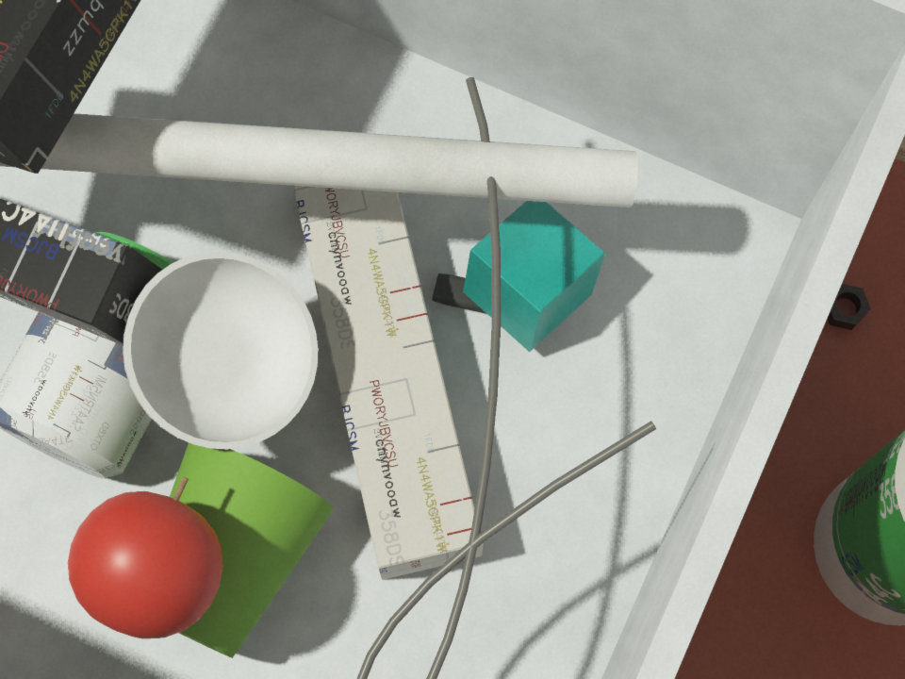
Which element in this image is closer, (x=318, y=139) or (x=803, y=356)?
(x=803, y=356)

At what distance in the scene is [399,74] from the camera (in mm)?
845

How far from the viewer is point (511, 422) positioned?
794mm

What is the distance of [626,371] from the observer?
2.630 ft

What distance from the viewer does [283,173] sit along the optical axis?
0.70 metres

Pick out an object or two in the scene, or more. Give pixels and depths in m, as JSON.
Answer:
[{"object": "cup", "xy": [248, 536], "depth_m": 0.713}, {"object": "block", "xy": [534, 272], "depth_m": 0.759}]

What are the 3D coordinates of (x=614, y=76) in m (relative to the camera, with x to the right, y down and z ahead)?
(0.076, -0.124, 0.771)

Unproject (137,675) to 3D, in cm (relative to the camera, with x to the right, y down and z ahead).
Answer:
(-14.7, 15.7, 76.1)

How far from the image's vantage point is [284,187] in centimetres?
82.8

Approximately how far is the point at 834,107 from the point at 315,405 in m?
0.28

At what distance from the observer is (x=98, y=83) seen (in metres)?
0.84

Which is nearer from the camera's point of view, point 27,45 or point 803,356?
point 803,356

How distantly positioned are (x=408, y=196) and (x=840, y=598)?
288 mm

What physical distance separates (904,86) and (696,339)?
0.739 feet

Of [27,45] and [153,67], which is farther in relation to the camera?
[153,67]

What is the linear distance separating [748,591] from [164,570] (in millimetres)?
285

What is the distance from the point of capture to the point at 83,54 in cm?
64.5

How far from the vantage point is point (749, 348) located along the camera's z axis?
76.2 cm
